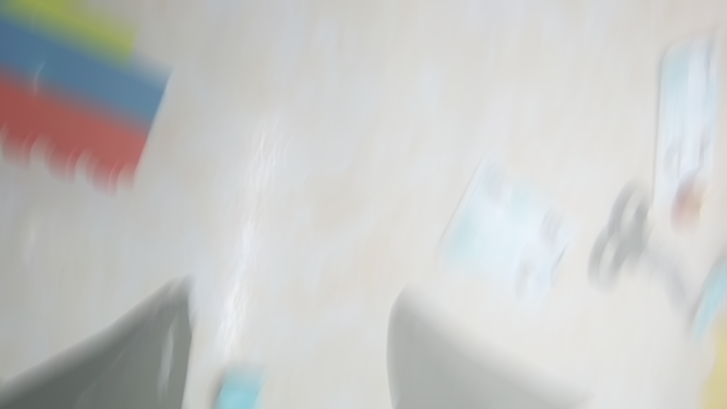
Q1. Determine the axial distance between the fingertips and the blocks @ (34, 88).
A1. 82 mm.

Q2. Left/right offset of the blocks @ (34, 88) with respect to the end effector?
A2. Left by 83 mm.

